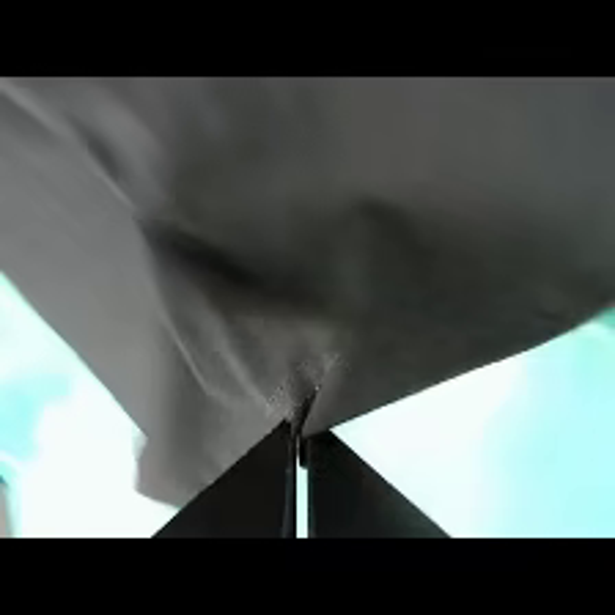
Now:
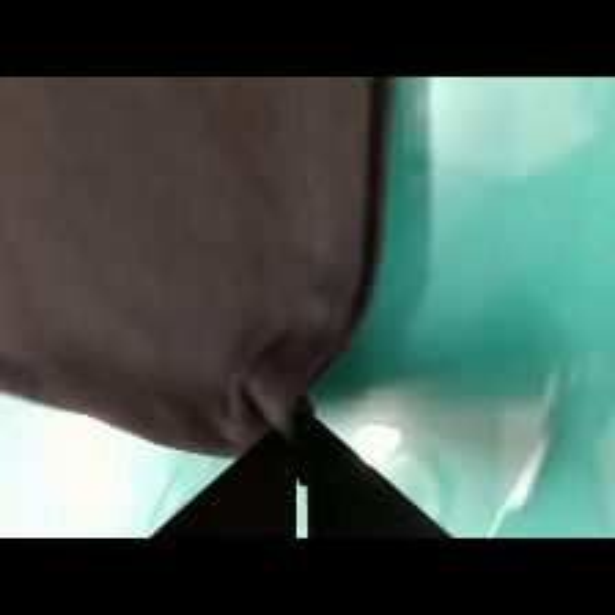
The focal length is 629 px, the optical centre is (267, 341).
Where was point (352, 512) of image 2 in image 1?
on the gripper
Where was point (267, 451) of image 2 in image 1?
on the gripper
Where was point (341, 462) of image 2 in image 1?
on the gripper
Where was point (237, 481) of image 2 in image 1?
on the gripper
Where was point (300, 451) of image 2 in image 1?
on the gripper
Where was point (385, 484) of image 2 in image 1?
on the gripper
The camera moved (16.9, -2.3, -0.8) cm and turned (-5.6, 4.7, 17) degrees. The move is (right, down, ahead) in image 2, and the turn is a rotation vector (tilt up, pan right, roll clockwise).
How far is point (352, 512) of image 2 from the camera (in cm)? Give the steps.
Match in image 1: it moves with the camera, so can't triangulate
Depth by eye ≈ 11.4 cm
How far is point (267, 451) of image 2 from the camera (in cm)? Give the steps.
Match in image 1: it moves with the camera, so can't triangulate
Depth by eye ≈ 14.2 cm
